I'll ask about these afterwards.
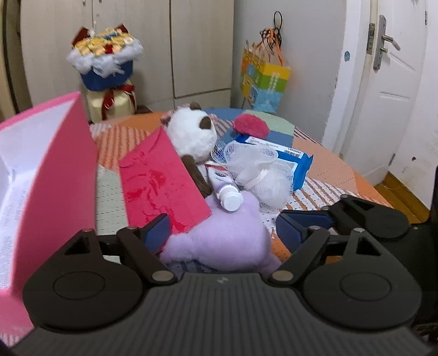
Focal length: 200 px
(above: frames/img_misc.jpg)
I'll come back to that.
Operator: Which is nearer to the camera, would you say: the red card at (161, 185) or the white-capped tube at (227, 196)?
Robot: white-capped tube
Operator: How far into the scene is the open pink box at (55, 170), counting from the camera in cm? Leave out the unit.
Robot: 11.8
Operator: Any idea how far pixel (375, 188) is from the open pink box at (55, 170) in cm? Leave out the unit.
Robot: 167.6
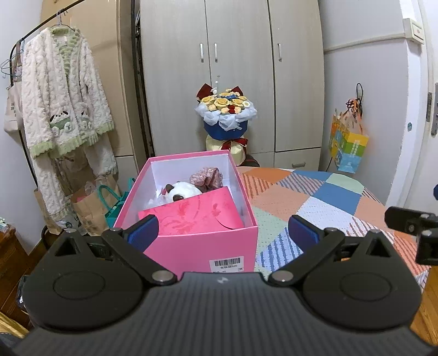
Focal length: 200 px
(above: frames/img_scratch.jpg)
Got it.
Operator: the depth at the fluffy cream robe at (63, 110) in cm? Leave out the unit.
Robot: 69.2
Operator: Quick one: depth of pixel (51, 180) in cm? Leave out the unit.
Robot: 70.2
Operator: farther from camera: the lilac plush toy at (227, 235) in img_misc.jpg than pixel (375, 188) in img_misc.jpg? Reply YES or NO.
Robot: NO
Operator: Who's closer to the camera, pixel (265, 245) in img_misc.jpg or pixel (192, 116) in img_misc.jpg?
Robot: pixel (265, 245) in img_misc.jpg
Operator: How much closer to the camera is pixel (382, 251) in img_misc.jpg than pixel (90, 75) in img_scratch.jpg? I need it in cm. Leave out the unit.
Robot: 78.7
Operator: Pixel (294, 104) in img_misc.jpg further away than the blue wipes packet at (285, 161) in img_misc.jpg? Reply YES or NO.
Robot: YES
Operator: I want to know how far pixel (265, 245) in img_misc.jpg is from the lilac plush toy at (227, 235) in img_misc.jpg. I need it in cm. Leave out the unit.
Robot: 3.5
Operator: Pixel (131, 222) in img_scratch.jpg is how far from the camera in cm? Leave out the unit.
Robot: 31.8
